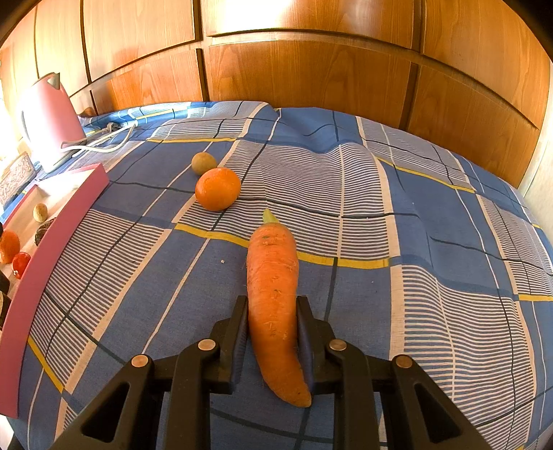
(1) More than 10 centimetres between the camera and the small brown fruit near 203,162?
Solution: yep
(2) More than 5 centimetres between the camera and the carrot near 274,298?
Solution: yep
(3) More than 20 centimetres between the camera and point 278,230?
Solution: nope
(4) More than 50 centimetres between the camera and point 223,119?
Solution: nope
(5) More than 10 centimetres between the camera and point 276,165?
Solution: yep
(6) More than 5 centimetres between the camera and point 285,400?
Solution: yep
